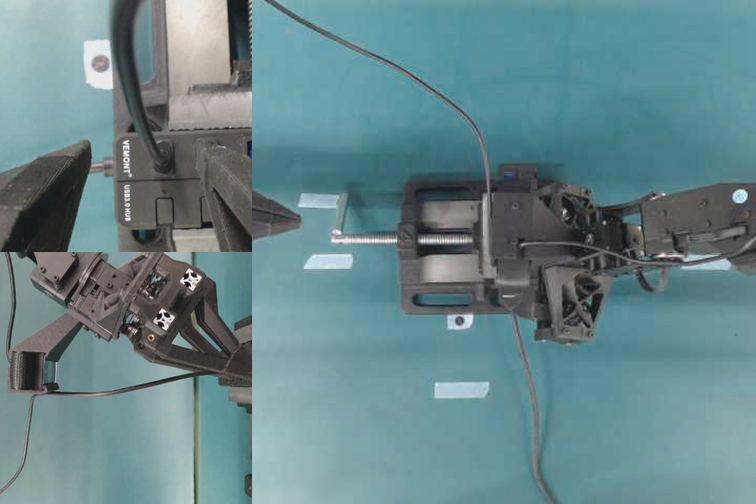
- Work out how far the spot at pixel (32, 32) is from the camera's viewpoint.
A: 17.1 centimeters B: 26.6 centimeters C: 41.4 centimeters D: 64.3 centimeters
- B: 26.6 centimeters
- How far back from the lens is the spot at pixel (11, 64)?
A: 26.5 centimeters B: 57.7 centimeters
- A: 26.5 centimeters
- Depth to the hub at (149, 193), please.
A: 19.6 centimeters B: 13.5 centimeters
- A: 19.6 centimeters
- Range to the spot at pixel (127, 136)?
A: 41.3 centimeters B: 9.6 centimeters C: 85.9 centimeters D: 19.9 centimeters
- D: 19.9 centimeters
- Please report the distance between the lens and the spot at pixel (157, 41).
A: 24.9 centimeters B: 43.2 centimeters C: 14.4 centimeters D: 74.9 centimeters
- A: 24.9 centimeters
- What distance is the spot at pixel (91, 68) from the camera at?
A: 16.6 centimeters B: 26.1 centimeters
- B: 26.1 centimeters
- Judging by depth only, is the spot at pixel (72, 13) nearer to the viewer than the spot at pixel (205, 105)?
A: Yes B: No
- B: No
